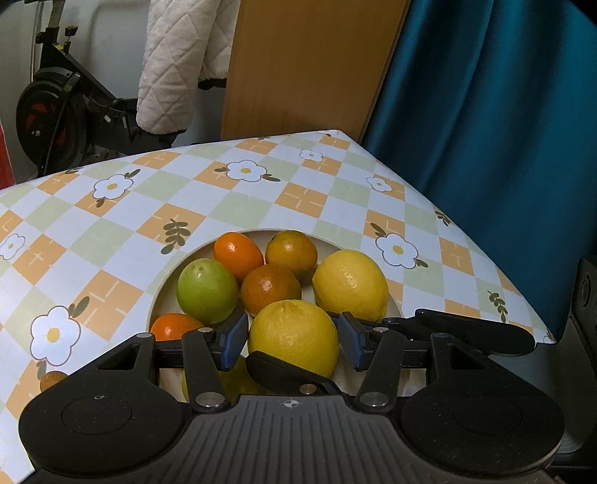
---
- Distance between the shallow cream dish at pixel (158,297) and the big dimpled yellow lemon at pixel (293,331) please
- Approximately 0.105 m.
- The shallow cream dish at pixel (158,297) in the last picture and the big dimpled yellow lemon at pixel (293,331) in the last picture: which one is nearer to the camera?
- The big dimpled yellow lemon.
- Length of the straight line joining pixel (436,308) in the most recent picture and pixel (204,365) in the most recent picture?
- Approximately 0.256 m.
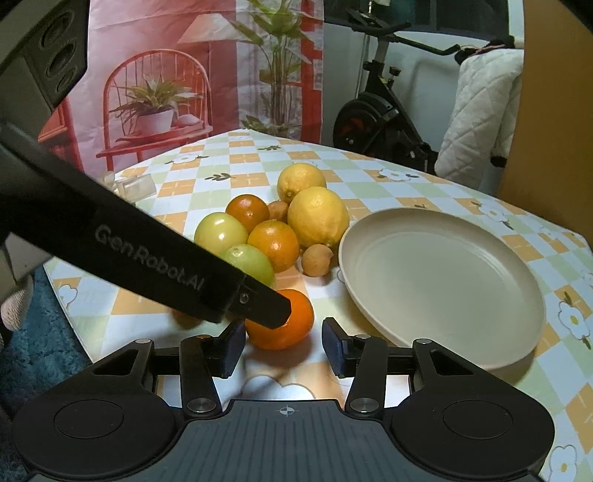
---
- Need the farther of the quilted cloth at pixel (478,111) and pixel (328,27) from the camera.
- Pixel (328,27).
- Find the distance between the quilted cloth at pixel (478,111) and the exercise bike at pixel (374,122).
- Approximately 0.634 m.
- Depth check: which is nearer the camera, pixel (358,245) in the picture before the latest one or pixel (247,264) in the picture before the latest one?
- Pixel (247,264) in the picture before the latest one.
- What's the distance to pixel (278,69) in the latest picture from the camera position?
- Approximately 0.919 m.
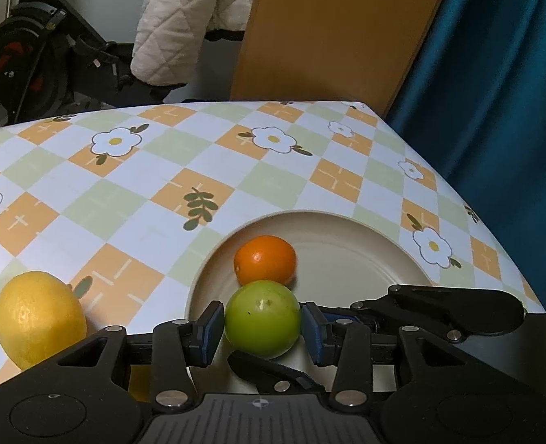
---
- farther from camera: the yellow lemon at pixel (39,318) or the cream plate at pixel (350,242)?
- The cream plate.
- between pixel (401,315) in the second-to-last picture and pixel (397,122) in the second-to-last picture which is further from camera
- Pixel (397,122) in the second-to-last picture.
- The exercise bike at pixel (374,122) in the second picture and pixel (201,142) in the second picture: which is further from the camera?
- The exercise bike at pixel (374,122) in the second picture.
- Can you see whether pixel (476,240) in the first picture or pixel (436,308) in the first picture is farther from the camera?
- Pixel (476,240) in the first picture.
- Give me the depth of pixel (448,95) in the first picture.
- Approximately 0.404 m.
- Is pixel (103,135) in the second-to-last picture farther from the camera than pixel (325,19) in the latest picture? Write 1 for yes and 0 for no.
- 1
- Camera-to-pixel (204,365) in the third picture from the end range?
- Approximately 0.077 m.
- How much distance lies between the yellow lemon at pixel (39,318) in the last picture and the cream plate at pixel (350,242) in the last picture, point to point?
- Approximately 0.224 m.
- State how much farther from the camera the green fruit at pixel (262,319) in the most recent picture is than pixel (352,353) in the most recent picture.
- Approximately 0.063 m.
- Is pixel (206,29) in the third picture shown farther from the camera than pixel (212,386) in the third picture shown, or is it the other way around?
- Pixel (206,29) in the third picture shown.
